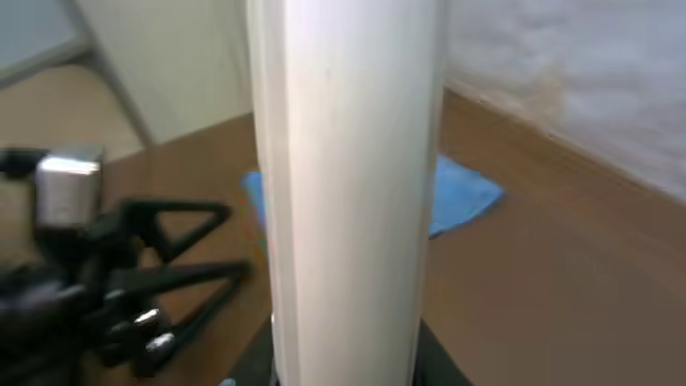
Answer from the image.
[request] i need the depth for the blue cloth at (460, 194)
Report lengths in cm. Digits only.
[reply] 50.2
